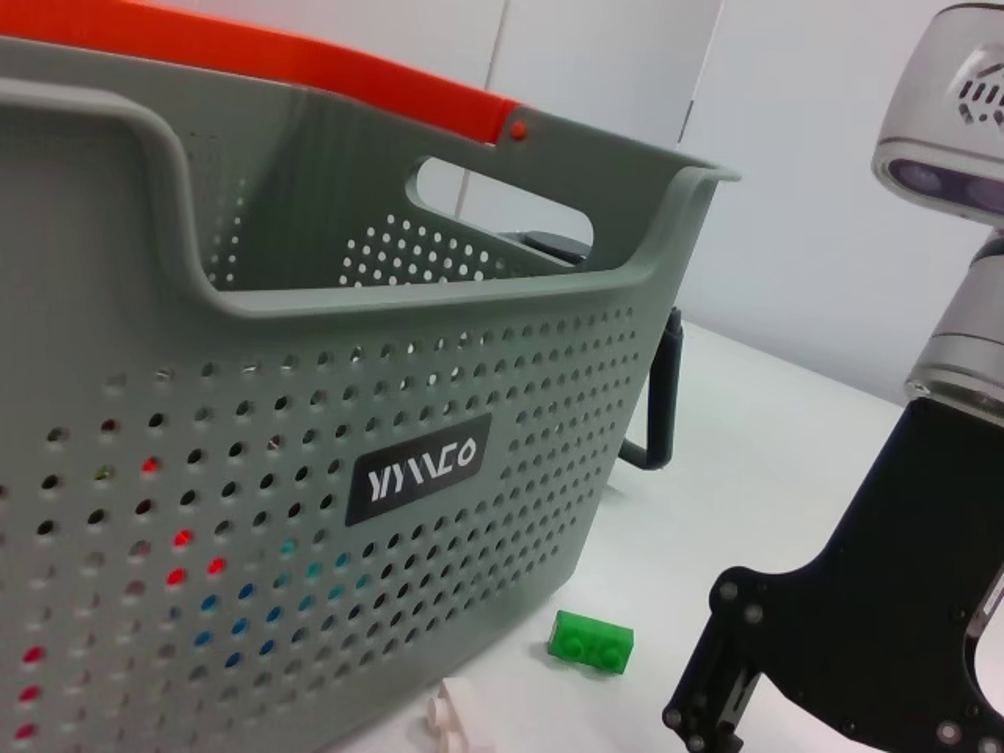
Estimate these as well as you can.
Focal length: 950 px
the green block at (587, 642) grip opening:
18 mm
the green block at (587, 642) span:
31 mm
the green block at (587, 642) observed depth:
378 mm
